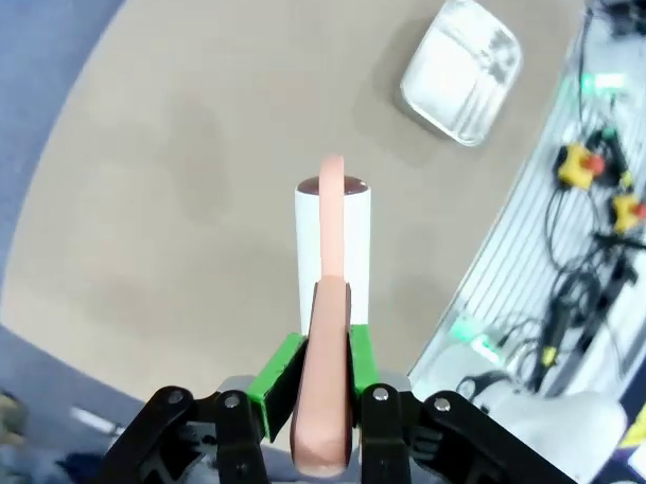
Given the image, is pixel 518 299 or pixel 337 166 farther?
pixel 518 299

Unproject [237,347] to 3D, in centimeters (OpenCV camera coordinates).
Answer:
(-11.4, 14.1, 49.0)

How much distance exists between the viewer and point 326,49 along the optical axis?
1.438 feet

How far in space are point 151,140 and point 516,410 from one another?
2.111 feet

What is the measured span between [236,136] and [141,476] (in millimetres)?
410

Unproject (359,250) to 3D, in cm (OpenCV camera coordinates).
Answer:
(2.0, 0.5, 20.9)

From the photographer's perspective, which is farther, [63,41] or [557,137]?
[63,41]

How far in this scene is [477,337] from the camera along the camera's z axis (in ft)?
2.363

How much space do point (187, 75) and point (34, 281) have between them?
338 mm

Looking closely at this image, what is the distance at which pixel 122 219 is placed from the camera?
0.427m

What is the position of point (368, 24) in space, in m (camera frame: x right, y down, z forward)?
(0.059, -0.281, 0.442)

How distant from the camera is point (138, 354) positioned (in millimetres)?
465

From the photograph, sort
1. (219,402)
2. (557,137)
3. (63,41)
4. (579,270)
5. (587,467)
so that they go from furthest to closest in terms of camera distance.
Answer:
(63,41)
(579,270)
(557,137)
(587,467)
(219,402)

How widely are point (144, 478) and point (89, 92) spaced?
462 millimetres

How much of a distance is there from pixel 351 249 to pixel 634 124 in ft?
3.403

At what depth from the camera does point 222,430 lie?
3.59 inches

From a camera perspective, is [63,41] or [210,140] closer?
[210,140]

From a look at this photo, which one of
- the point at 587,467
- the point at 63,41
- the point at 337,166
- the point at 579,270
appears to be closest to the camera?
the point at 337,166

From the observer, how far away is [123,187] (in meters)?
0.420

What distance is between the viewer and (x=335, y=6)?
0.429 m

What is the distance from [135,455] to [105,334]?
0.448 metres

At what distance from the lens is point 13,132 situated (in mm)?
948

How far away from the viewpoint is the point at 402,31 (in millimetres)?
453
